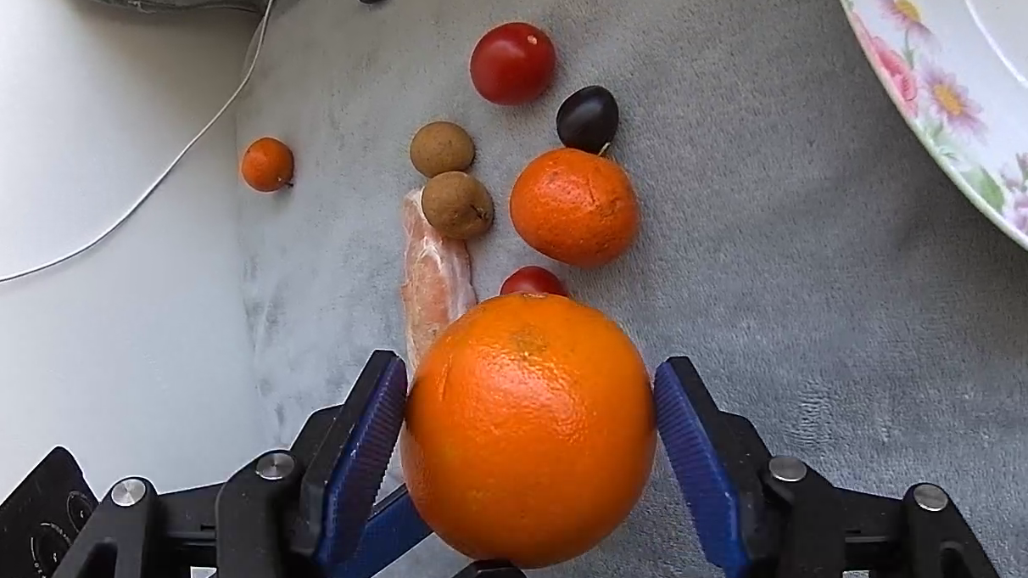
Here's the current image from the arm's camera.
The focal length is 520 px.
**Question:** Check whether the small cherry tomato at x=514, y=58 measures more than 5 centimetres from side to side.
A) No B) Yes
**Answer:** A

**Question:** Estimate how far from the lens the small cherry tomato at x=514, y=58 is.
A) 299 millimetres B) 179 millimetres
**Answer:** B

